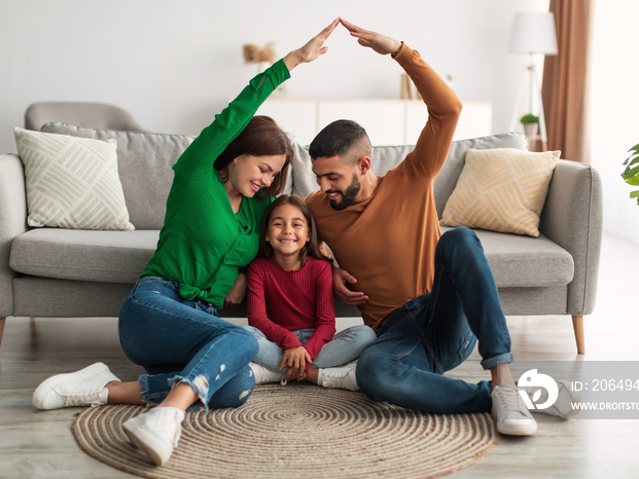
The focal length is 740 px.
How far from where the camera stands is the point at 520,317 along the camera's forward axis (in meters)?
3.15

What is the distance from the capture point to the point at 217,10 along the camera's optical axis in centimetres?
578

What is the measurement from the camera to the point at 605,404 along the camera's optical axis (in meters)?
2.06

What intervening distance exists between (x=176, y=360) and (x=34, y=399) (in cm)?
39

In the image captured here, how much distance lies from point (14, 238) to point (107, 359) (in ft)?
1.66

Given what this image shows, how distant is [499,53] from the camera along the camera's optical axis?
19.8 feet

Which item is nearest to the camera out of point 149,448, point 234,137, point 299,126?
point 149,448

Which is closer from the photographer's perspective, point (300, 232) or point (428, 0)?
point (300, 232)

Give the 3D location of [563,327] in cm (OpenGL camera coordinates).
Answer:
(99, -36, -297)

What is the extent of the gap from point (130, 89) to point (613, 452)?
4900 millimetres

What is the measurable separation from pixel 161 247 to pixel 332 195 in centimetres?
52

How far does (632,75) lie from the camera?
5.05 metres

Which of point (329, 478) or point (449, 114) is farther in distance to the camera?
point (449, 114)

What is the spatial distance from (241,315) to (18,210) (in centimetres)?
88

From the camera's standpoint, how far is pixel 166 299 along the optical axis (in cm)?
198

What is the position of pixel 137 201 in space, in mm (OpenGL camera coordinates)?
(-721, 149, -2929)

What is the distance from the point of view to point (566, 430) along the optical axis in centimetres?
186

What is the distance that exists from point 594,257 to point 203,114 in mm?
3995

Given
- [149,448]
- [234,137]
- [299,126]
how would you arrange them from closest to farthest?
[149,448], [234,137], [299,126]

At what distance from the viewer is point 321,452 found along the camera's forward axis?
67.3 inches

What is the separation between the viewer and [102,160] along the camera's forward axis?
2840 millimetres

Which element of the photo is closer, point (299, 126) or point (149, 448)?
point (149, 448)

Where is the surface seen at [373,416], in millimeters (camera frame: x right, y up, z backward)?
(141, -469, -1942)
